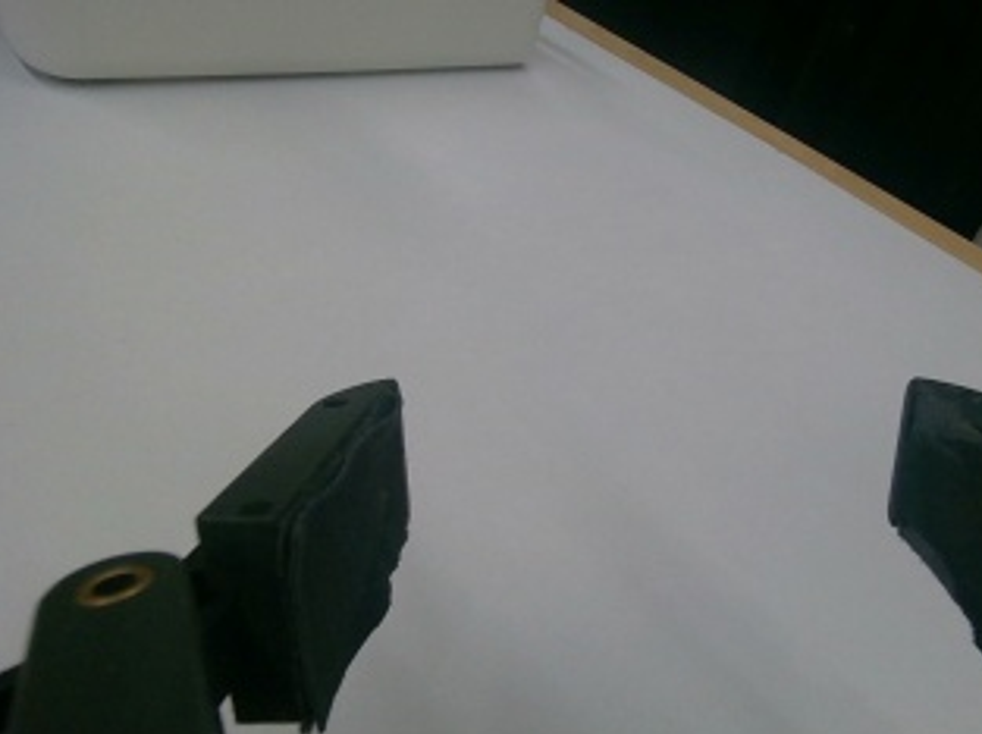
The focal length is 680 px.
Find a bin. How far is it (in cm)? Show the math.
Position in the image: (265, 36)
Endpoints: (7, 40), (534, 40)
Size in pixels = 534 - 7 = 527 px
True size ≈ 25.3 cm
Depth = focal length · true size / size in pixels = 680 · 25.3 / 527 = 32.6 cm
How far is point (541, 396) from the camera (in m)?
0.221
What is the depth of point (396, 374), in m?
0.211
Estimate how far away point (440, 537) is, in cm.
17.5
